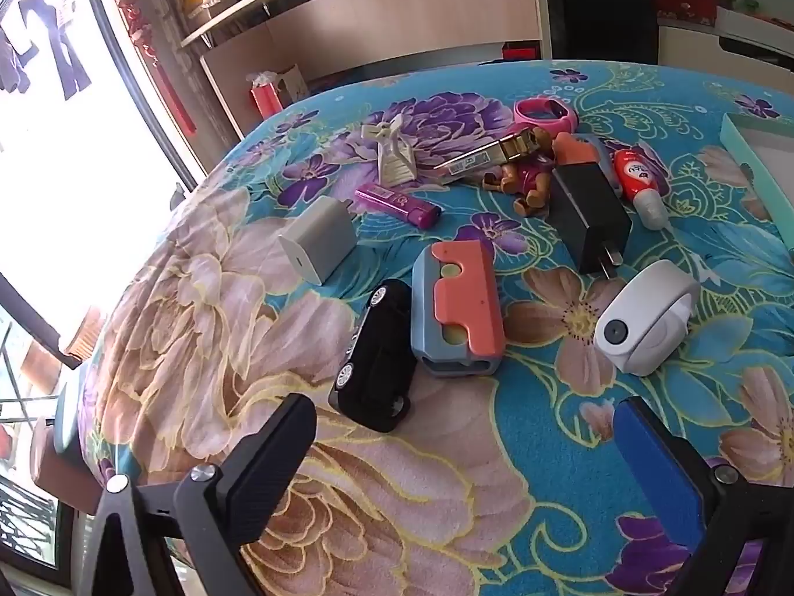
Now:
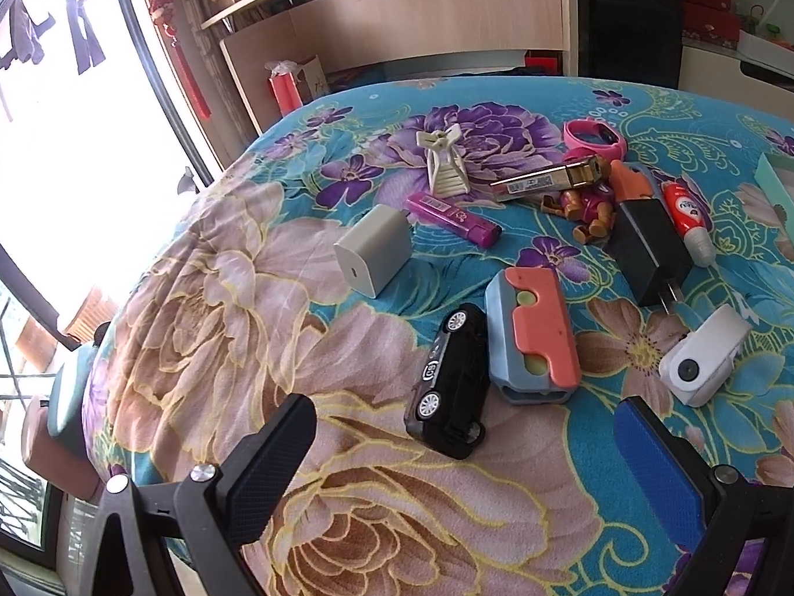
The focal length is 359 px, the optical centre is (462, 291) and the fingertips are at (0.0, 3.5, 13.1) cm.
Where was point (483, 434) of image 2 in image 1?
[408, 408]
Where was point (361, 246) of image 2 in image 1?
[301, 236]
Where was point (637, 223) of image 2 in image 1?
[568, 186]
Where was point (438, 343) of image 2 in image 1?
[362, 318]
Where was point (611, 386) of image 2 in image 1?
[544, 357]
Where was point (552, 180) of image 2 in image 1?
[489, 156]
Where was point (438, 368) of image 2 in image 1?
[356, 341]
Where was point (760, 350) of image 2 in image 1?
[722, 312]
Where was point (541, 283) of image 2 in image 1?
[467, 255]
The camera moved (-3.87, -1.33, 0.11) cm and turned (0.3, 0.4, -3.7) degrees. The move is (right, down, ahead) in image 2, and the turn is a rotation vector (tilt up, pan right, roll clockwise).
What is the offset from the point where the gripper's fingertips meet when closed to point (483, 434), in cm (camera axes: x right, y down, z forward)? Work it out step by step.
In image 1: (408, 408)
Lens distortion: small
Corrected for the turn = (408, 408) rotated by (-0.3, -0.4, 3.7) degrees = (398, 406)
Disparity in x = 398 − 483 = -85 px
Pixels from centre = 398 − 462 = -64 px
Depth = (focal length × move right − pixels from centre × move ahead) / disparity = (359 × (-3.87) − (-64) × 0.11) / (-85) = (-1389.33 − (-7.04)) / (-85) = -1382.29 / (-85) = 16.3 cm
Right of the camera ≈ 1.0 cm
Down from the camera ≈ 6.8 cm
Offset = (right, down, depth) − fingertips = (1.0, 6.8, 16.3) − (0.0, 3.5, 13.1) = (1.0, 3.3, 3.2) cm
Is that point where the fingertips would close? no
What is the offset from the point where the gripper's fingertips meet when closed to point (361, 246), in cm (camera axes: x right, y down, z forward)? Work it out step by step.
In image 1: (301, 236)
Lens distortion: too large to triangulate
Depth ≈ 19.4 cm
Right of the camera ≈ -5.7 cm
Down from the camera ≈ -2.5 cm
Offset = (right, down, depth) − fingertips = (-5.7, -2.5, 19.4) − (0.0, 3.5, 13.1) = (-5.7, -6.0, 6.3) cm
Is that point where the fingertips would close? no
